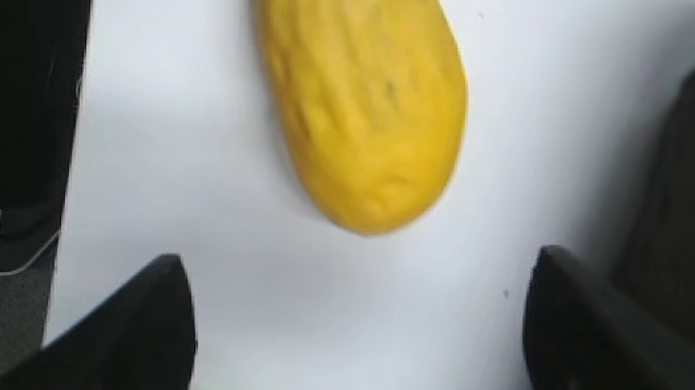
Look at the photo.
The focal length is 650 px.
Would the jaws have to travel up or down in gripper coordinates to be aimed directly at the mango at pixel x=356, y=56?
For pointing at the mango at pixel x=356, y=56, the required vertical shift in the gripper frame is up.
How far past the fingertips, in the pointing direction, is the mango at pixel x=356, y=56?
The along-axis distance from the fingertips to the mango at pixel x=356, y=56 works out to 7.6 centimeters.
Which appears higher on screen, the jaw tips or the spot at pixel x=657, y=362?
In the image, the jaw tips appear higher than the spot at pixel x=657, y=362.
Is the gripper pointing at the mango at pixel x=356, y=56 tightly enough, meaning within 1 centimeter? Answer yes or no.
No.
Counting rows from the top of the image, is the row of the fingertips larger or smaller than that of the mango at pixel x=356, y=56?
The row number is larger for the fingertips.
